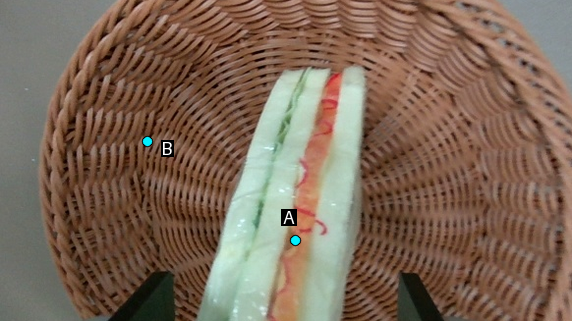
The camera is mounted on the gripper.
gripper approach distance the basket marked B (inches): 3.6
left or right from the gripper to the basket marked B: left
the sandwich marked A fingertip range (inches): 0.9
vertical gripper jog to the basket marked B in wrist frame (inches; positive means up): 1.9
